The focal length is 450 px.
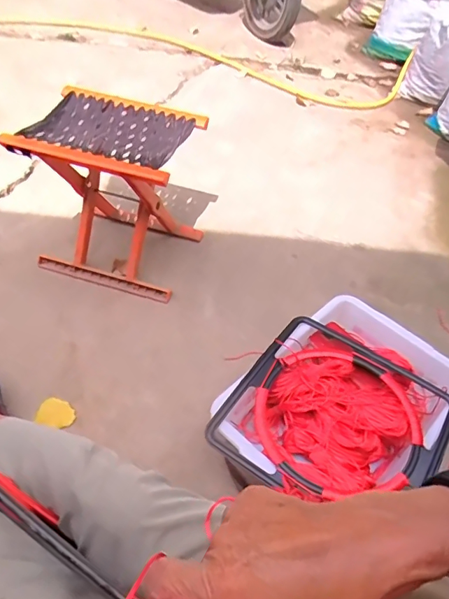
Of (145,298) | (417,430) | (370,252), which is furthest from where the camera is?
(370,252)

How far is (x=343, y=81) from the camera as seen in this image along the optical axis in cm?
209.7

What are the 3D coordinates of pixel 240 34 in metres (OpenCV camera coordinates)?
(0.084, -1.337, 2.308)

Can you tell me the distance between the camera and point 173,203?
130.8cm

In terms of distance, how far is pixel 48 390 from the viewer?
84.0cm

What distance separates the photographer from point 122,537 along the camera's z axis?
38.1cm

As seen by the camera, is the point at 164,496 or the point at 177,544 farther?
the point at 164,496

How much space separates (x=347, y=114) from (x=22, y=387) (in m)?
1.65

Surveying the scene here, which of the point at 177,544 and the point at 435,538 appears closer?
the point at 435,538

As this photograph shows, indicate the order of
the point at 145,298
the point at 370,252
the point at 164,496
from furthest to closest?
the point at 370,252
the point at 145,298
the point at 164,496

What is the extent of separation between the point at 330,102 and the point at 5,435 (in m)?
1.90

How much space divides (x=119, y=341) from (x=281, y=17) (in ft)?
6.78

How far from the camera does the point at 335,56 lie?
2329 mm

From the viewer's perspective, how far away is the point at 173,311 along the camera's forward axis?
39.48 inches

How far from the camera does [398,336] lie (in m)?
0.90

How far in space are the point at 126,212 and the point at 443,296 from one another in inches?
33.77

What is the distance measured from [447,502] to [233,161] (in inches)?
56.22

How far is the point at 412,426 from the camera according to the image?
74.0 centimetres

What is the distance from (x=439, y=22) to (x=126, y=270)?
1.83m

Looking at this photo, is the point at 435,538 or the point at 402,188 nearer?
the point at 435,538

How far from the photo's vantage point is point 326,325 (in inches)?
36.05

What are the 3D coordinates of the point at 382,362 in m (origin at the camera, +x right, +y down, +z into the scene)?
(0.295, 0.119, 0.827)

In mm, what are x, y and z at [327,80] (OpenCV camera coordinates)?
(481, -1016, 2112)
